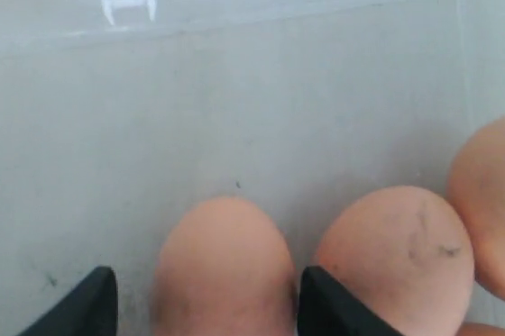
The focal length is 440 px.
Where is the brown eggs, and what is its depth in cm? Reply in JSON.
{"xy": [224, 297], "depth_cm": 11.1}
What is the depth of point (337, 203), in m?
0.163
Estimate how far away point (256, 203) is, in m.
0.160
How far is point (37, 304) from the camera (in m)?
0.153
